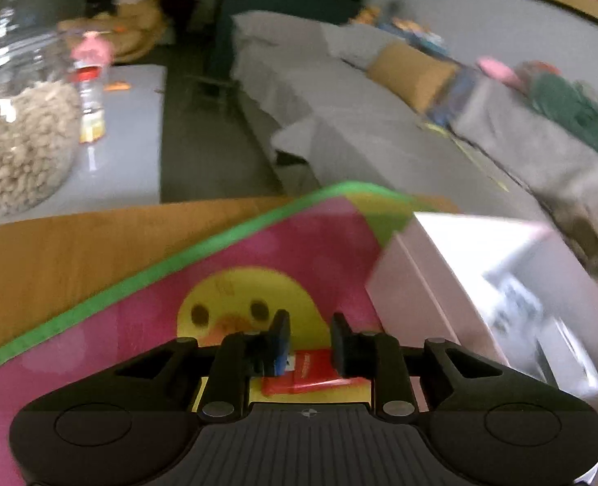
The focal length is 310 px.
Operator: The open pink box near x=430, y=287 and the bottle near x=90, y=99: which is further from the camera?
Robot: The bottle.
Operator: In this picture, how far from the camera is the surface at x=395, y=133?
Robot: 74.5 cm.
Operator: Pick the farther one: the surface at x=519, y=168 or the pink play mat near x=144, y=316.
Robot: The surface at x=519, y=168.
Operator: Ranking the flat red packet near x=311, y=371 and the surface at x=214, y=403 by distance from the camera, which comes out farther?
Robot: The flat red packet near x=311, y=371.
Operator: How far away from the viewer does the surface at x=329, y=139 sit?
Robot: 74.2 cm.
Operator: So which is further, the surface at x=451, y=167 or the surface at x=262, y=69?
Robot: The surface at x=262, y=69.
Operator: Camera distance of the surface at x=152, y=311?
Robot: 15.3 cm.
